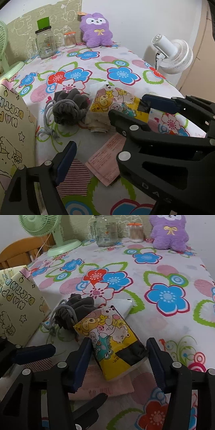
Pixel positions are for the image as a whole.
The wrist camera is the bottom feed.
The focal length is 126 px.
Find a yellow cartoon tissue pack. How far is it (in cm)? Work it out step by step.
Location: (112, 338)
Endpoints: (94, 352), (131, 329)
Apparent size = sqrt((131 - 94)^2 + (352 - 329)^2) = 44 px
Physical size: about 4.1 cm
Distance = focal length * physical size / apparent size = 126 * 4.1 / 44 = 11.7 cm
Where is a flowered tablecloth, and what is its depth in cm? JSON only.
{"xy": [161, 267], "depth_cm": 28.3}
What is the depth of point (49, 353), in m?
0.13
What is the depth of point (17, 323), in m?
0.14
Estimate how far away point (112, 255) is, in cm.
35.5
